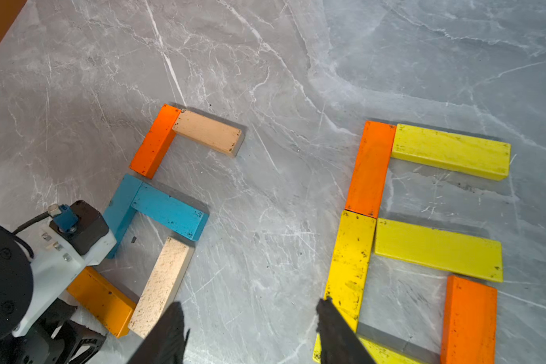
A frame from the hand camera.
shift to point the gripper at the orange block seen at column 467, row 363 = right by 15.5 cm, then down by 11.8 cm
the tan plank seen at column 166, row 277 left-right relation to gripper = left
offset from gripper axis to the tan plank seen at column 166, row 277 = left by 8.9 cm, then down by 13.0 cm
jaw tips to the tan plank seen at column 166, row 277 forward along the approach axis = 13.3 cm
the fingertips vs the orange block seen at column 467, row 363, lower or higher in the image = higher
